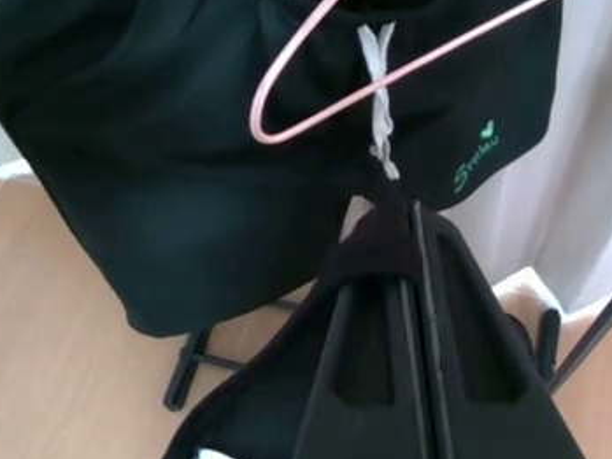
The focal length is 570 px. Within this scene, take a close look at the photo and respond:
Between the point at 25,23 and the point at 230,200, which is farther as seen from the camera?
the point at 230,200

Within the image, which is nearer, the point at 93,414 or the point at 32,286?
the point at 93,414

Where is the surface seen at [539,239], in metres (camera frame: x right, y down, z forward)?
(0.472, 0.019, 1.115)

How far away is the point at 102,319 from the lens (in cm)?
143.3

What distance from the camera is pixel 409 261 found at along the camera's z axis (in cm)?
10.0

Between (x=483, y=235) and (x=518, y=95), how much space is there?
457mm

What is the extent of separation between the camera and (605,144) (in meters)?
0.780

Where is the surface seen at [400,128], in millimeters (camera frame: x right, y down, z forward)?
(87, -91, 516)

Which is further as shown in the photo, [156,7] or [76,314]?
[76,314]

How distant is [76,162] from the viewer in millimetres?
374

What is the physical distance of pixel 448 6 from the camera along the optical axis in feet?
1.250

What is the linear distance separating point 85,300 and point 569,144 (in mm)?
1169

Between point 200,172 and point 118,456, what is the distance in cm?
104.5

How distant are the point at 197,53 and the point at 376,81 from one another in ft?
0.395

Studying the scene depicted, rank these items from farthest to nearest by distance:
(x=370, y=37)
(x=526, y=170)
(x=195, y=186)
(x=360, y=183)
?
(x=526, y=170) > (x=360, y=183) > (x=195, y=186) > (x=370, y=37)

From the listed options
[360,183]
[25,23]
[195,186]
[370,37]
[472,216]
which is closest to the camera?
[25,23]

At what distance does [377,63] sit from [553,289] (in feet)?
3.172

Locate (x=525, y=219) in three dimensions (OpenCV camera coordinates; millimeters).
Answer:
(406, -18, 1024)

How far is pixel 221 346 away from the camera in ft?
4.422

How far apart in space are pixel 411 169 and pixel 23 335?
47.53 inches

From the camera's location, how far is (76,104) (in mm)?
345

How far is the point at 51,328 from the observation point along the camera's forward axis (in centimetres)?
144.3

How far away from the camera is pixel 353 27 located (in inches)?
14.48
